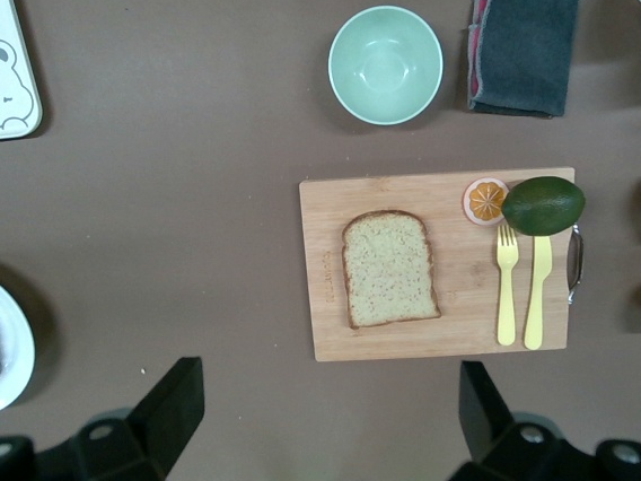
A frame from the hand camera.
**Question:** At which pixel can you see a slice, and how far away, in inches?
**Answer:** (391, 268), 21.4 inches

